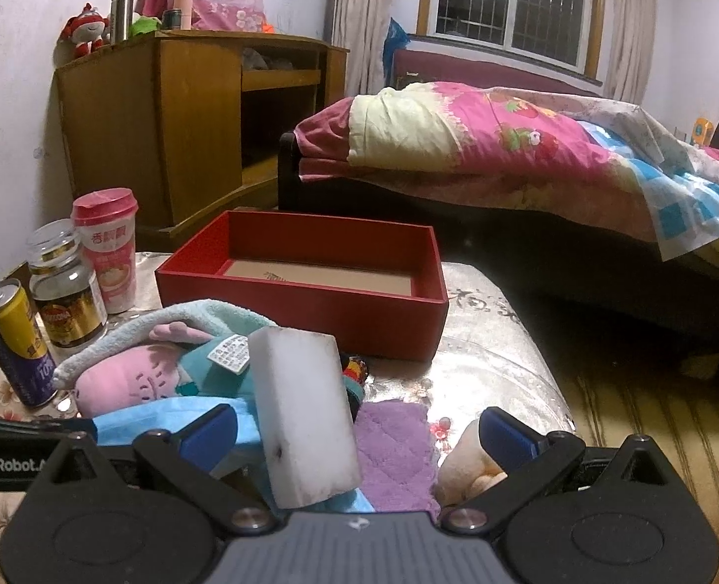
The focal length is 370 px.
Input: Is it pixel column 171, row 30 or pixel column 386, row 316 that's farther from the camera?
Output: Pixel column 171, row 30
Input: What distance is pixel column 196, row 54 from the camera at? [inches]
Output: 28.1 inches
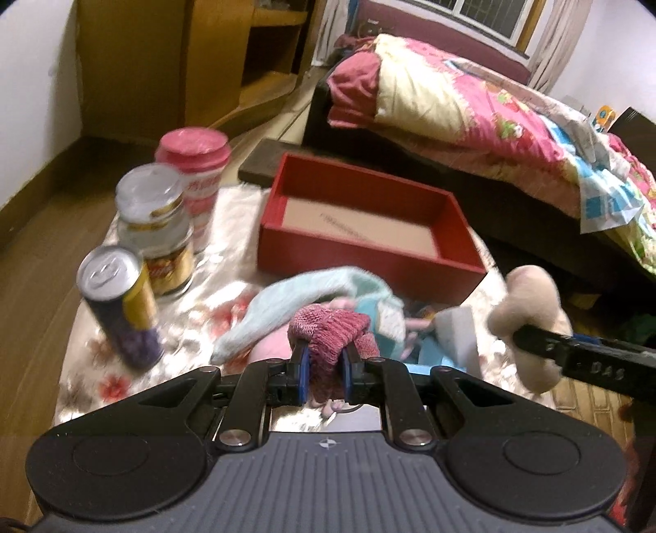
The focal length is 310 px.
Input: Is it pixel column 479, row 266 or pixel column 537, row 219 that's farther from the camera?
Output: Pixel column 537, row 219
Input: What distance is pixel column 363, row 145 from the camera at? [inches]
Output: 23.5 inches
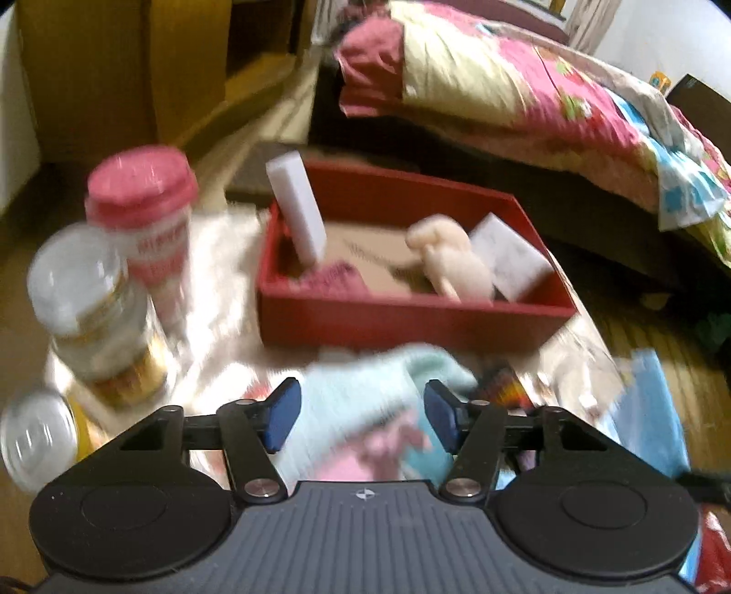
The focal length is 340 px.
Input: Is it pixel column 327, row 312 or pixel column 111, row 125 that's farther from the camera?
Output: Pixel column 111, row 125
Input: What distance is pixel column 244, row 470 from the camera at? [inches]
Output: 2.5 inches
